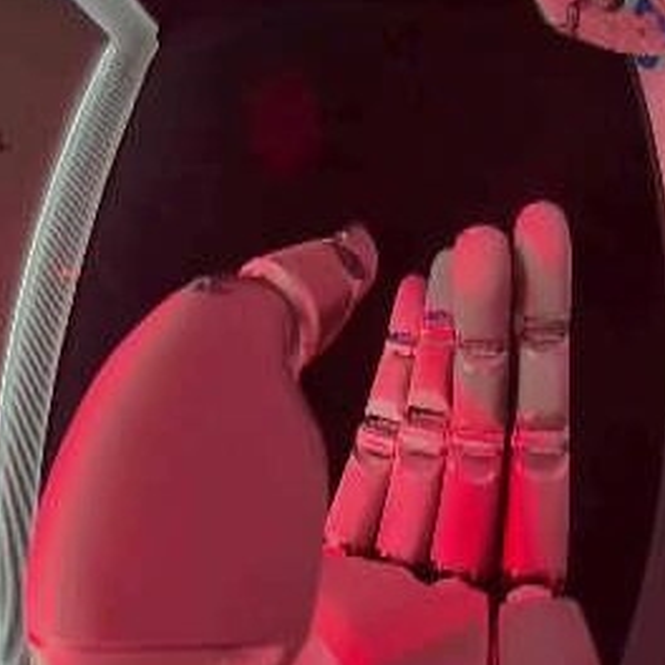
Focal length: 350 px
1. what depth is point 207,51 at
Approximately 1.25 m
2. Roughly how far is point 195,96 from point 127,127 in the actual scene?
Approximately 0.47 m
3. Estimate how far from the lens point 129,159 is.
Approximately 1.26 m
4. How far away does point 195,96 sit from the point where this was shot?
Approximately 1.19 m
